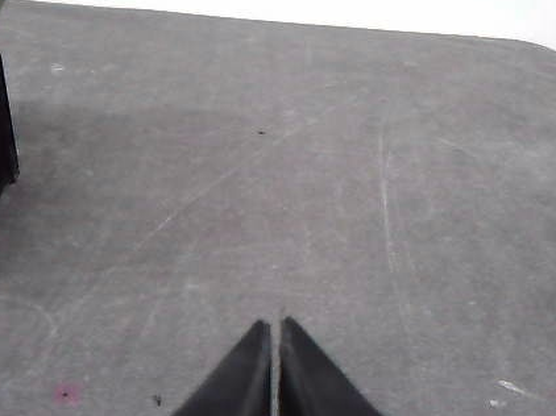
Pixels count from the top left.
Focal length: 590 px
<question>Which of the two, the spot at pixel 33,316 or the spot at pixel 500,105, is further from the camera?</question>
<answer>The spot at pixel 500,105.</answer>
<question>how far away is the spot at pixel 352,9 from the camera in this shot
Answer in centimetres.</question>
<answer>66.9 cm.</answer>
<question>Could you estimate how far the bare table near 368,213 is from the camera? Answer in centimetres.</question>
<answer>37.8 cm.</answer>
<question>Which sits further from the lens, the spot at pixel 527,234 or the spot at pixel 535,353?</question>
<answer>The spot at pixel 527,234.</answer>
<question>how far away is the spot at pixel 465,263 from the bare table near 368,213
Answer in centimetres.</question>
<answer>6.7 cm.</answer>
<question>distance camera the spot at pixel 465,263
Answer in centimetres.</question>
<answer>34.4 cm.</answer>
<question>Find the depth of the spot at pixel 273,182. Answer in centimetres.</question>
<answer>39.7 cm.</answer>
